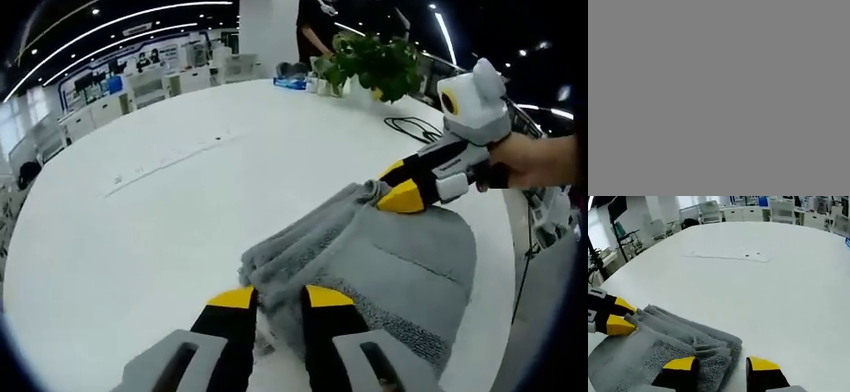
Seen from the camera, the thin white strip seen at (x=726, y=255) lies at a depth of 361 mm.
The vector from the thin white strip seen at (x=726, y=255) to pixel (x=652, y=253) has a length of 442 mm.
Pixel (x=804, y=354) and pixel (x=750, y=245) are 360 mm apart.
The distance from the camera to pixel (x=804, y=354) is 121 mm.
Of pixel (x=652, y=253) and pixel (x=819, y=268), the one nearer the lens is pixel (x=819, y=268).
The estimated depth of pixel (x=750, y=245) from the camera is 395 mm.
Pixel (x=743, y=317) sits 187 mm from the camera.
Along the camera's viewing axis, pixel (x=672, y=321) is 171 mm out.
